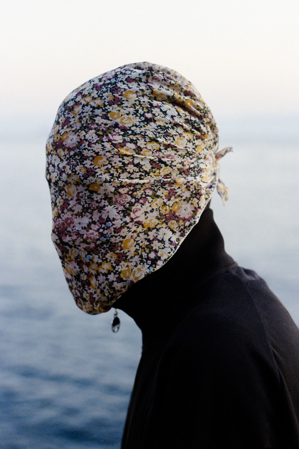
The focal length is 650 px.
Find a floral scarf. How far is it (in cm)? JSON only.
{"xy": [128, 177], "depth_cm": 67.0}
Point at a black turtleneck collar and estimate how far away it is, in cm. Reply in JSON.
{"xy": [176, 281], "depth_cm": 66.0}
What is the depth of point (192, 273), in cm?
65.7
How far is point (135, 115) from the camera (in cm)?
67.5
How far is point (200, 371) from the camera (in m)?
0.557
